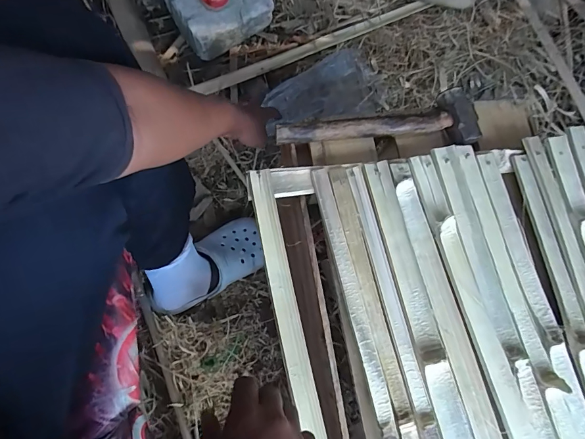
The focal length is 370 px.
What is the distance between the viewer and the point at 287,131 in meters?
0.468

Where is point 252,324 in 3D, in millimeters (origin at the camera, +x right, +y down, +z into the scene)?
(-79, 209, 739)

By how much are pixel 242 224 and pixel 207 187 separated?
0.117 m

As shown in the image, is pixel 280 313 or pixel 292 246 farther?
pixel 292 246

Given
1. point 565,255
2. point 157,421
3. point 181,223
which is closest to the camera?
point 565,255

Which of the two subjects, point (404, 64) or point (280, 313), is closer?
point (280, 313)

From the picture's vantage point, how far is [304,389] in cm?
38.2

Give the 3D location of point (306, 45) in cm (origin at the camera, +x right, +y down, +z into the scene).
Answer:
(3.3, -40.6, 87.3)

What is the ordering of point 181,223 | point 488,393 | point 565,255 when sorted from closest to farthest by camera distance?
point 488,393, point 565,255, point 181,223

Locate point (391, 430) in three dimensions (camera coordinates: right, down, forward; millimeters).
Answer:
(100, 213, 377)

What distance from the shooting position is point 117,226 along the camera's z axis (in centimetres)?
41.8

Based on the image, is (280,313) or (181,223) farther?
(181,223)

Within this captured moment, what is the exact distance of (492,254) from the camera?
45.4 centimetres

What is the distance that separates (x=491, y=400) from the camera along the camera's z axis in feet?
1.321

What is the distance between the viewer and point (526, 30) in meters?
0.918

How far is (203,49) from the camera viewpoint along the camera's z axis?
2.648 ft

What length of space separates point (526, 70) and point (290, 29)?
577 millimetres

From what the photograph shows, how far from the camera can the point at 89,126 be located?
266 millimetres

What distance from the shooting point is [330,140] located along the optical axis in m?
0.495

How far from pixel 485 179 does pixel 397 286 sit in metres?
0.188

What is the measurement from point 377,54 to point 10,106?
2.733 ft

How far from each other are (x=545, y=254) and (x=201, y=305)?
1.915 feet

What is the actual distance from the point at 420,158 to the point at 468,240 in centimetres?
11.7
